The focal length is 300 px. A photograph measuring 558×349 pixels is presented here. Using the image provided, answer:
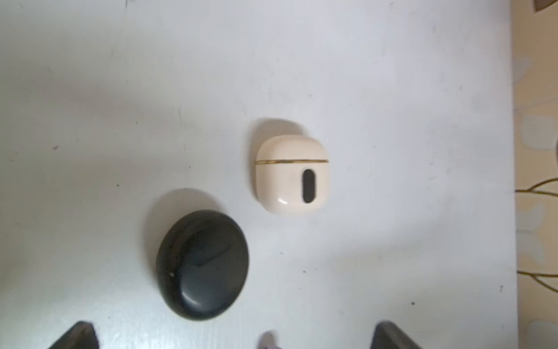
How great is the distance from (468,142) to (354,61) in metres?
0.260

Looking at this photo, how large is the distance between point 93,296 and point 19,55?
9.6 centimetres

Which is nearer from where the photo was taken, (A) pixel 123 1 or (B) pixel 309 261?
(A) pixel 123 1

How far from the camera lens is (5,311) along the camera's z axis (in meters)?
0.098

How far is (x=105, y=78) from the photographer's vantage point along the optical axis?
124 millimetres

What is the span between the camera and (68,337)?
7.6 centimetres

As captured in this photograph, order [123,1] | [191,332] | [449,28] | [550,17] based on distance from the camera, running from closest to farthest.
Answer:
[123,1], [191,332], [449,28], [550,17]

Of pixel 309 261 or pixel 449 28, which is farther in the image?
pixel 449 28

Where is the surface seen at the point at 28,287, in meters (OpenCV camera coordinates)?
(-0.097, 0.041, 0.104)

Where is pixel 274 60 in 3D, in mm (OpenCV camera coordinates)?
(-4, -70, 196)

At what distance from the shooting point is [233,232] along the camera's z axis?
0.492ft

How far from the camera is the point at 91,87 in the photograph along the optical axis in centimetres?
12.0

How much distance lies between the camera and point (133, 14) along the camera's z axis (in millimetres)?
133

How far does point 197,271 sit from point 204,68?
99mm

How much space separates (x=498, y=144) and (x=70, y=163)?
0.596 meters

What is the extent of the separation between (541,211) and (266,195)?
2.137 ft

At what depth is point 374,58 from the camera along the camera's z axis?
0.281 meters

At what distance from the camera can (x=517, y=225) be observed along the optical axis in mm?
639

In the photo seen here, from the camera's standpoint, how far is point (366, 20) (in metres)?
0.274

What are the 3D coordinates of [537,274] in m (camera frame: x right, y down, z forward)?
(0.455, 0.167, 0.617)

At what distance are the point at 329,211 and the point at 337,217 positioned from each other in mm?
10

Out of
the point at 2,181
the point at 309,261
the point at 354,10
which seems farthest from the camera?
the point at 354,10

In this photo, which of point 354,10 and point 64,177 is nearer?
point 64,177
